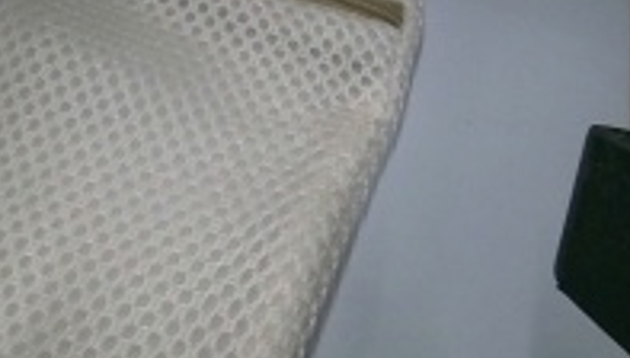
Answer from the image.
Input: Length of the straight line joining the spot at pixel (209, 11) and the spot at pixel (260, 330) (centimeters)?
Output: About 8.0 cm
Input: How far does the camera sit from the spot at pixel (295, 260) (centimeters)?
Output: About 13.7 cm
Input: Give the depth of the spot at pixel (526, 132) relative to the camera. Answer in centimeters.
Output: About 17.4 cm
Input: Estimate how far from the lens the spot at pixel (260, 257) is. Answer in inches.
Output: About 5.4 in
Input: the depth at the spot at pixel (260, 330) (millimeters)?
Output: About 129 mm
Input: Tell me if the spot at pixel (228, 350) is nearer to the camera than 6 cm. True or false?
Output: False
